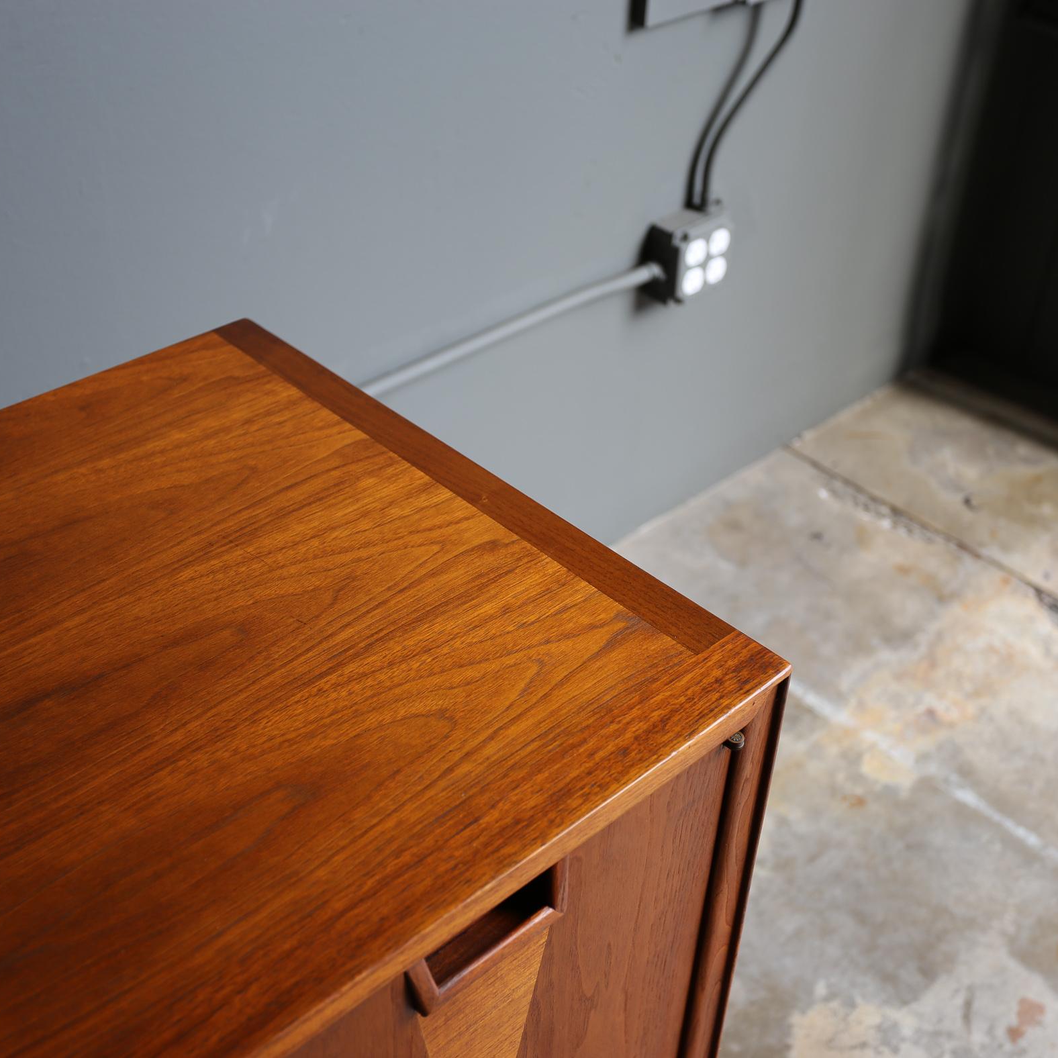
How far does the recessed wooden door pull lie from the point of view of this shot? Roughly is fine. Spell it out.
one hundred one centimetres
How far does point 160,393 lie from the point of view of this shot? Roughly is fine. Spell it out.
one hundred twenty-six centimetres
How far does point 169,434 lie from the point of view of this shot? Roughly is fine. Spell it out.
one hundred twenty-two centimetres
How far does point 97,890 lie from the point of view of this shot? Roughly is fine. Spell it out.
ninety-four centimetres
How far does point 46,706 lie from the point of view of this shot? Roughly is fine. Spell it out.
one hundred two centimetres
